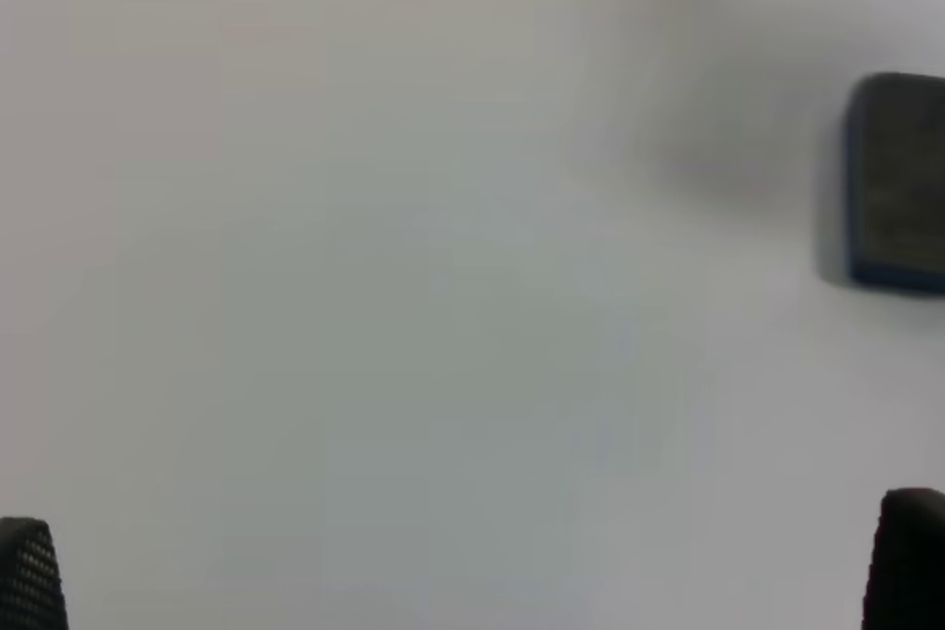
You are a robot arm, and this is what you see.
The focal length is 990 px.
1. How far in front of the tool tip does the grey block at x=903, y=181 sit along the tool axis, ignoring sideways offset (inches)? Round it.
Roughly 13 in.
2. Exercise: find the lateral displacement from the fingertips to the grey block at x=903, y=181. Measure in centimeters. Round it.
About 20 cm to the right, I think.
